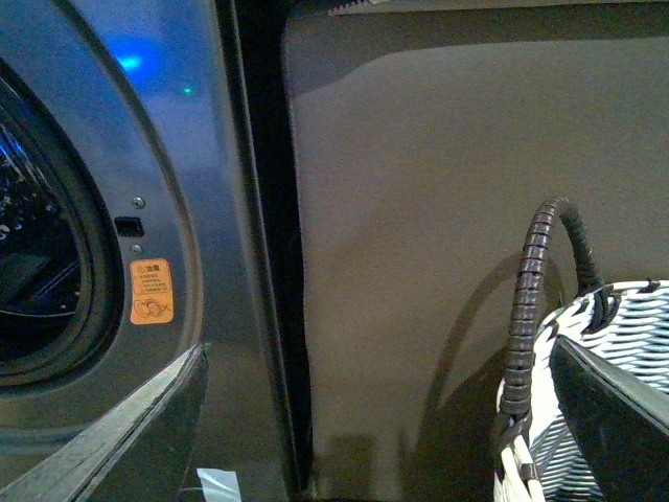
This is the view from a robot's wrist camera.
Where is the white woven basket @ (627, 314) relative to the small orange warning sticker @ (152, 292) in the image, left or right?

Right.

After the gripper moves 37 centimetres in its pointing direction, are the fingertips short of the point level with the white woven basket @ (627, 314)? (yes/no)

No.

